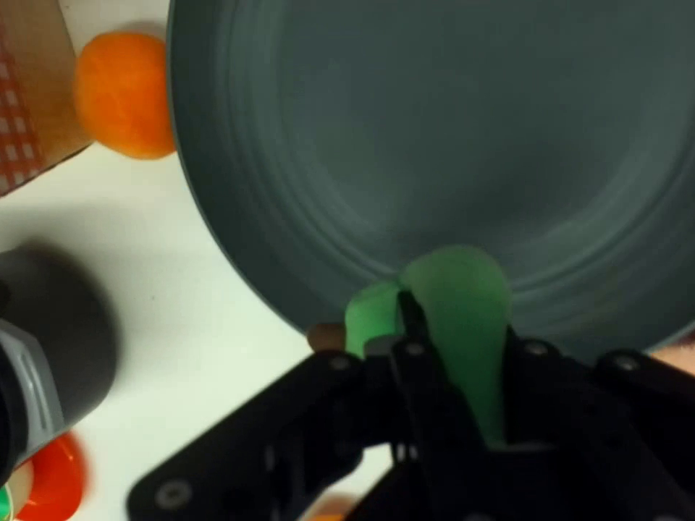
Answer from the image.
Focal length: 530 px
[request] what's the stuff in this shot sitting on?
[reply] a plain white surface
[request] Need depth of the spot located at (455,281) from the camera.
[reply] Approx. 155mm
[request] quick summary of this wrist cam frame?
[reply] A black gripper with green fingertips is at the edge of a large grey plate, with an orange fruit-like object, a dark cylindrical item and a red item off to the left.
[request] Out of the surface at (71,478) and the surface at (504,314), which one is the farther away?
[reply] The surface at (71,478)
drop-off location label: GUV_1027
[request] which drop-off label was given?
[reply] The drop-off label is GUV_1027.
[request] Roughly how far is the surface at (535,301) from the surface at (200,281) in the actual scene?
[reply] Approx. 176mm
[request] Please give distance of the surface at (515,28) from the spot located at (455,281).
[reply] Approx. 127mm
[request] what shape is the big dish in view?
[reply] It's round, with a raised rim.
